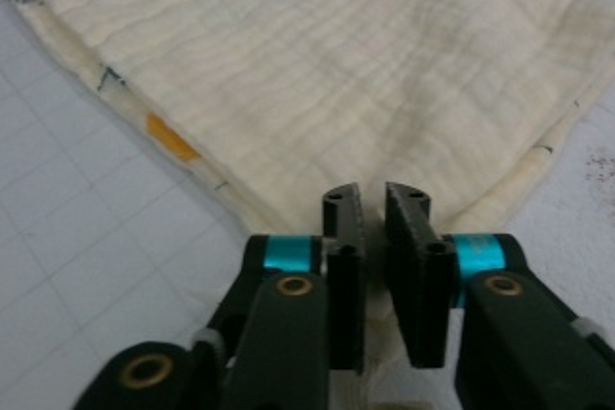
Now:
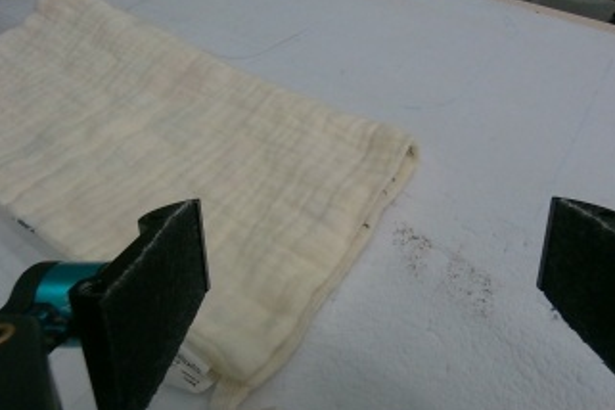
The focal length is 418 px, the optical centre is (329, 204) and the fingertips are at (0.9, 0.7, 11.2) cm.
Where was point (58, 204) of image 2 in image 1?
[153, 53]
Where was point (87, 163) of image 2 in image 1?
[188, 11]
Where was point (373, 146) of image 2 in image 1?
[566, 25]
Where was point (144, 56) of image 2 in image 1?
out of view
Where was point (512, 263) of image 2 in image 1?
out of view
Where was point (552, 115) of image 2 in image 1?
out of view
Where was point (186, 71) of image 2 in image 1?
out of view
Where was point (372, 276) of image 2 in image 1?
[557, 223]
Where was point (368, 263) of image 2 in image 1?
[550, 203]
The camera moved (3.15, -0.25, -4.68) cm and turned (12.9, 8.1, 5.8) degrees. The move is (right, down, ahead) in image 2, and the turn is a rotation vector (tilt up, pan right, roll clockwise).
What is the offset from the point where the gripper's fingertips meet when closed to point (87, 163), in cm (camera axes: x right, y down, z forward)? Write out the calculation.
Match in image 1: (188, 11)
Lens distortion: too large to triangulate
Estimated depth ≈ 21.2 cm
Right of the camera = (x − centre x) × depth / focal length = (87 − 329) × 21.2 / 418 = -12.3 cm
Down from the camera = (y − centre y) × depth / focal length = (163 − 204) × 21.2 / 418 = -2.1 cm
From the fingertips = (right, down, depth) − fingertips = (-12.3, -2.1, 21.2) − (0.9, 0.7, 11.2) = (-13.2, -2.8, 10.0) cm
Would the fingertips close on that exact spot? no
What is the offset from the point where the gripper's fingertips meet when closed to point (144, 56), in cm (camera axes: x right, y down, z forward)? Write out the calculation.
Match in image 1: out of view, so can't triangulate
Estimated depth ≈ 26.7 cm
Right of the camera = (x − centre x) × depth / focal length = (144 − 329) × 26.7 / 418 = -11.8 cm
Down from the camera = (y − centre y) × depth / focal length = (56 − 204) × 26.7 / 418 = -9.5 cm
From the fingertips = (right, down, depth) − fingertips = (-11.8, -9.5, 26.7) − (0.9, 0.7, 11.2) = (-12.7, -10.2, 15.5) cm
Would the fingertips close on that exact spot? no
